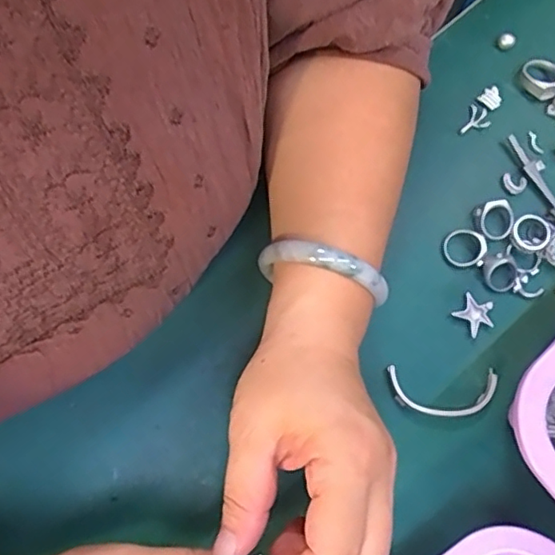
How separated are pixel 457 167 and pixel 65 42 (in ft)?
0.846

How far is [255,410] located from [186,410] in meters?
0.095

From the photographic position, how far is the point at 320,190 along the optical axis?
28.6 cm

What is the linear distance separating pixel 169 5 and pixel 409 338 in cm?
22.7

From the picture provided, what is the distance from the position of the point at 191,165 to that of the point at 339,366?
10.9cm

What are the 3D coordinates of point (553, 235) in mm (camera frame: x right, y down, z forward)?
(172, -26, 363)

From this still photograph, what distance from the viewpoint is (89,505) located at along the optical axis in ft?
1.038

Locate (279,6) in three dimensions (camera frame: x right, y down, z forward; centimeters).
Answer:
(0.1, -11.7, 25.1)

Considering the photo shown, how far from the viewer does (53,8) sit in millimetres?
189

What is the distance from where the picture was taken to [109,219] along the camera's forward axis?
238 mm

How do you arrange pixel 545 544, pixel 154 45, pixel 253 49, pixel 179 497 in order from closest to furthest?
pixel 154 45, pixel 253 49, pixel 545 544, pixel 179 497

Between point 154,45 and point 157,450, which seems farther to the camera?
point 157,450

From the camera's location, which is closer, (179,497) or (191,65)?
(191,65)

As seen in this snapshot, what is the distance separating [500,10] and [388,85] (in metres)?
0.159

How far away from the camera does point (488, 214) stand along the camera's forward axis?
0.363 meters

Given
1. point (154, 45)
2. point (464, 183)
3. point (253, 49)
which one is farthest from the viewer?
point (464, 183)

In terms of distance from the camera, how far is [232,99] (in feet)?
0.857

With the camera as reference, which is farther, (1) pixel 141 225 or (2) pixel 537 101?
(2) pixel 537 101

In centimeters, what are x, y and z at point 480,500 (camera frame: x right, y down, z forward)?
(11.7, 12.9, 33.6)

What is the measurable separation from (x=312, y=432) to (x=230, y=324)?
11.9 cm

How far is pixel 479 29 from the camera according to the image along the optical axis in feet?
1.298

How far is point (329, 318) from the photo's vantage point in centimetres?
26.9

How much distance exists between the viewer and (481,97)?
38.2 cm
